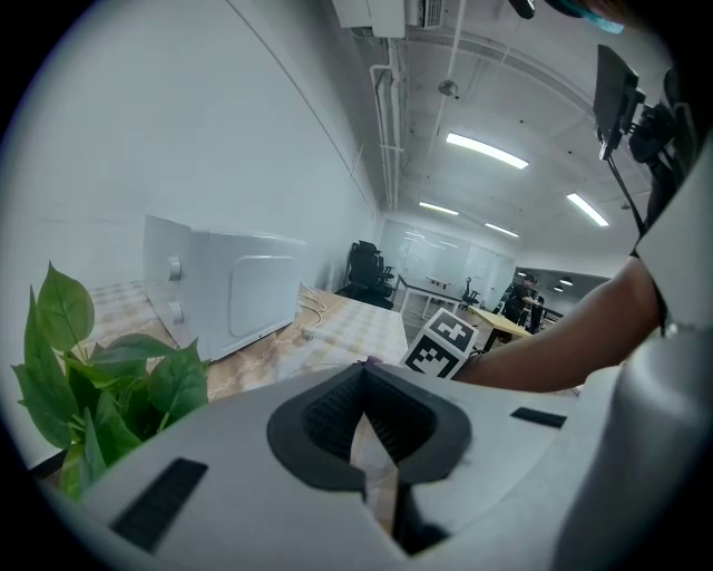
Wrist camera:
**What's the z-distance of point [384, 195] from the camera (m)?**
Approximately 4.924 m

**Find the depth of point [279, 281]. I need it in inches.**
Approximately 14.7 in

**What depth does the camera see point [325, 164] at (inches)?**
Approximately 63.6 in

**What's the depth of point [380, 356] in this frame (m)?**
Approximately 0.452 m

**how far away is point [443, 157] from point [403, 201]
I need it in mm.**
Approximately 2025 mm

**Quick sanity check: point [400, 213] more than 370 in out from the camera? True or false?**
False

